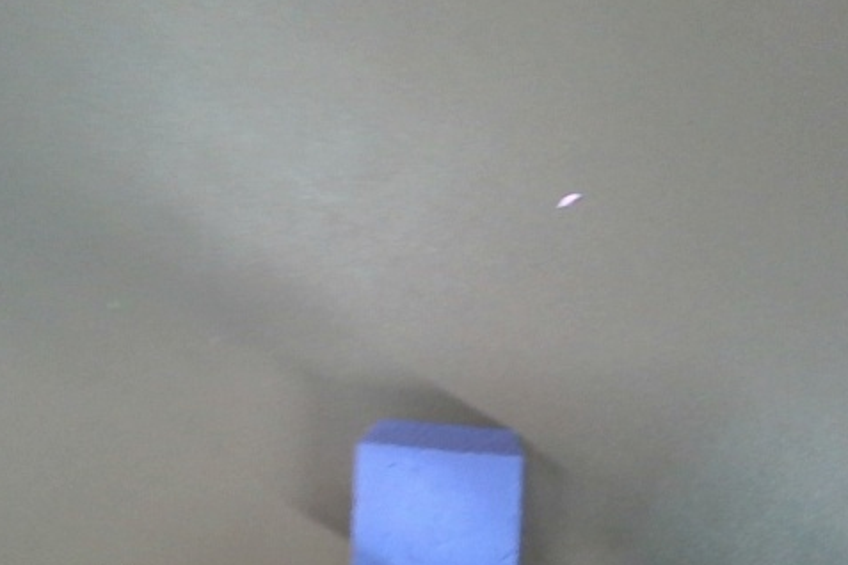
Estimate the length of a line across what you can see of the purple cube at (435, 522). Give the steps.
True span ≈ 6.1 cm
Edge pixels: (350, 517), (521, 528)
Span in the image = √((521 − 350)² + (528 − 517)²) = 171 px
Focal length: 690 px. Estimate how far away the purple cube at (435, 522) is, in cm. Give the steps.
Distance from the camera = focal length × true span ÷ span in the image = 690 × 6.1 ÷ 171 = 24.6 cm
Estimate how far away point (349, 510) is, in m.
0.311
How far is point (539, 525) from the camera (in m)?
0.301
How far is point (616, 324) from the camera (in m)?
0.291
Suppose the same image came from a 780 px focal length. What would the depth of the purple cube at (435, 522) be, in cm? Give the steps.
Distance from the camera = focal length × true span ÷ span in the image = 780 × 6.1 ÷ 171 = 27.8 cm
